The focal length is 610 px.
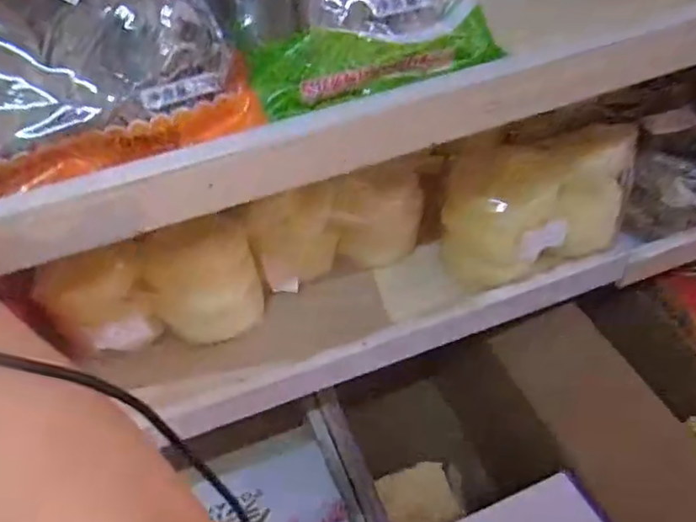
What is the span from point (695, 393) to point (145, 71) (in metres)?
0.71

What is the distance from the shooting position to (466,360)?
795 mm

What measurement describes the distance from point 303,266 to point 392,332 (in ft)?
0.36

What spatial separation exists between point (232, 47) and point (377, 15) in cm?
9.4

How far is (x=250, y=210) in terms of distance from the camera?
1.790 feet

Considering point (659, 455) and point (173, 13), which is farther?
point (659, 455)

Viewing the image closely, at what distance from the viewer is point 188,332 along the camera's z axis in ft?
1.93

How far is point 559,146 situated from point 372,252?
0.664 ft

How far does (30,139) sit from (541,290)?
46.5 cm

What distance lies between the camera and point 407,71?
405 millimetres

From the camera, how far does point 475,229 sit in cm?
63.1

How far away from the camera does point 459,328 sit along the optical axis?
1.964ft

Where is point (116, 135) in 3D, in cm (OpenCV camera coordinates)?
(-13.5, -7.3, 35.1)

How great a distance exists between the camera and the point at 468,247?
0.64 metres

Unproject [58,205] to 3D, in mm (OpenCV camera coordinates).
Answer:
(-163, -31, 336)

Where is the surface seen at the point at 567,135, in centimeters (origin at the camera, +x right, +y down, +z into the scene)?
(20.2, -11.6, 56.8)

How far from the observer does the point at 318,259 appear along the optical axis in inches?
23.92

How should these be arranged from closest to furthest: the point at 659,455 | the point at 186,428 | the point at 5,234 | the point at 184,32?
1. the point at 5,234
2. the point at 184,32
3. the point at 186,428
4. the point at 659,455

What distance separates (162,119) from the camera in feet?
1.17

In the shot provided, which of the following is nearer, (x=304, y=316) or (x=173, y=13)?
(x=173, y=13)

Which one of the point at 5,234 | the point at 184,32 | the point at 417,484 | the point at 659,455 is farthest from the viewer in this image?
the point at 417,484

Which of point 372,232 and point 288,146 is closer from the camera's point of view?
point 288,146

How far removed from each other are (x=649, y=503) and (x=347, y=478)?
1.033 feet
